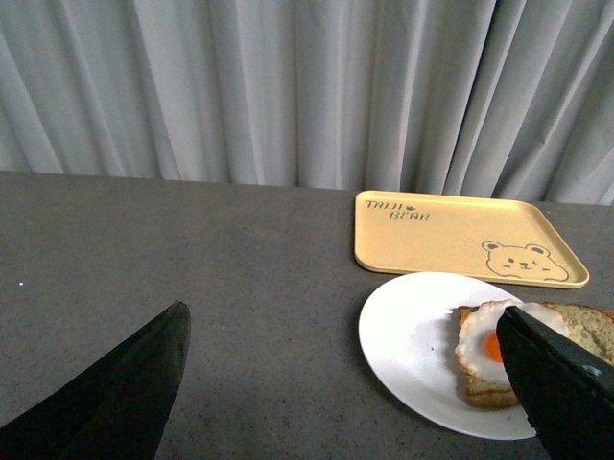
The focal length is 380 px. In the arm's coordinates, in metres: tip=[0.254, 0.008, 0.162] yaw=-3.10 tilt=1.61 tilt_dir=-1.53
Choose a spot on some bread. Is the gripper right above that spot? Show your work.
Bread: pixel (591, 326)
Going straight down, the gripper lands: below the image
Gap right in the image ~ 0.265 m
Gap up in the image ~ 0.194 m
Image right, in the arm's axes = (cos(yaw), sin(yaw)) = (cos(-3.10), sin(-3.10)) = (-0.999, -0.042)
Image up, in the arm's axes = (-sin(yaw), cos(yaw)) = (0.042, -0.999)
Move = gap right * image right + gap up * image up = 0.265 * (-0.999, -0.042) + 0.194 * (0.042, -0.999) = (-0.257, -0.205) m
New position = tip + move = (0.254, 0.008) + (-0.257, -0.205) = (-0.003, -0.197) m
Length of the move = sqrt((-0.257)**2 + (-0.205)**2) = 0.329 m
Lined up (within 0.02 m)? 0.329 >= 0.02, so no
